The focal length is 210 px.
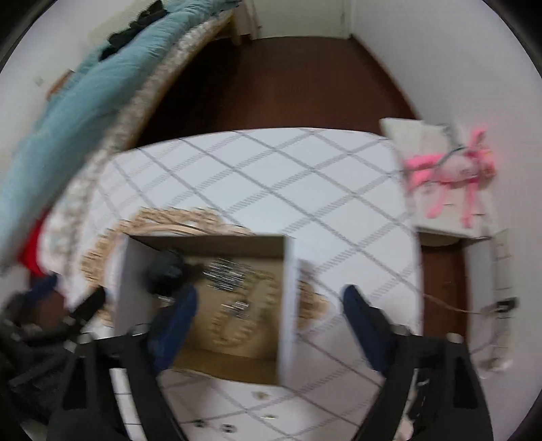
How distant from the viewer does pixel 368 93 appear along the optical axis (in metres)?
0.902

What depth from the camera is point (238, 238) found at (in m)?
0.167

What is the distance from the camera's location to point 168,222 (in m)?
0.256

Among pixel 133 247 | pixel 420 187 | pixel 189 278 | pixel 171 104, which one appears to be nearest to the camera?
pixel 133 247

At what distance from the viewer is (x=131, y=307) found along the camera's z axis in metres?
0.177

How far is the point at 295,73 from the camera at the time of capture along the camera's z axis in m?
1.015

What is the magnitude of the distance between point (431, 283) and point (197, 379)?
2.443 ft

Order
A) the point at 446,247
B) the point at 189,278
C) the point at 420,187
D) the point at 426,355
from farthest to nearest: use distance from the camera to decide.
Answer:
1. the point at 446,247
2. the point at 420,187
3. the point at 189,278
4. the point at 426,355

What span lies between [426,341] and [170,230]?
0.910 feet

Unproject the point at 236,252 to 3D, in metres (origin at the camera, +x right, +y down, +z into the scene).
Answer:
(-0.033, 0.022, 0.205)

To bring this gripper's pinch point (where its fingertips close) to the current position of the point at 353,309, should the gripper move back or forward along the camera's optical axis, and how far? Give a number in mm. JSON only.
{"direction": "back", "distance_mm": 34}

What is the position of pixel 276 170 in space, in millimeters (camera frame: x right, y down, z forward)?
(9, -76, 261)

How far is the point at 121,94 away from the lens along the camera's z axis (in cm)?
34.8

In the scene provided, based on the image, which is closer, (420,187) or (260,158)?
(260,158)

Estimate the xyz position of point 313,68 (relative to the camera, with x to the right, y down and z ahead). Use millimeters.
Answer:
(282, -1048, 1029)

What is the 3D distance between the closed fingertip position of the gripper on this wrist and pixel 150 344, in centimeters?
8.1

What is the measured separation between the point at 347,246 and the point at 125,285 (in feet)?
0.792

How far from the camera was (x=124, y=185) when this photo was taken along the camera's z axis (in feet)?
0.970

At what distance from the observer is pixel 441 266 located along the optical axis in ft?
1.841

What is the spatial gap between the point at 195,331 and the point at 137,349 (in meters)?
0.162

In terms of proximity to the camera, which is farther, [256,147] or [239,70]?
[239,70]

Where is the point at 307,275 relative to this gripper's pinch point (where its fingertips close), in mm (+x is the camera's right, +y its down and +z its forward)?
(39, 11, 84)

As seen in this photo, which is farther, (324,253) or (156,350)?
(324,253)

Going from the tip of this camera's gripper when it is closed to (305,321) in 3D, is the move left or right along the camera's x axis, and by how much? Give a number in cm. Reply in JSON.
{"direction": "right", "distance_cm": 3.5}

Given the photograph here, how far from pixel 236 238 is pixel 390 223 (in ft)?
0.584

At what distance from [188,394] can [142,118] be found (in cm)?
64.5

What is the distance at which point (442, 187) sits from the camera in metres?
0.477
